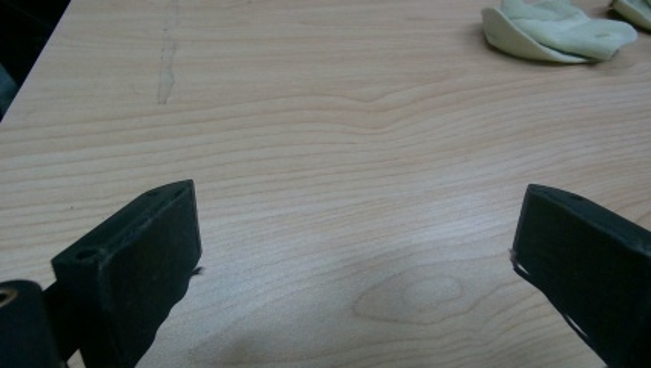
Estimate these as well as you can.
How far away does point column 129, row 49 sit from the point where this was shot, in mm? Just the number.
232
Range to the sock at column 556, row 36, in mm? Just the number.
254
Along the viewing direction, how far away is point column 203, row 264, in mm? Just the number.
130
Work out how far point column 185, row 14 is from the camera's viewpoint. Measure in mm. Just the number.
272
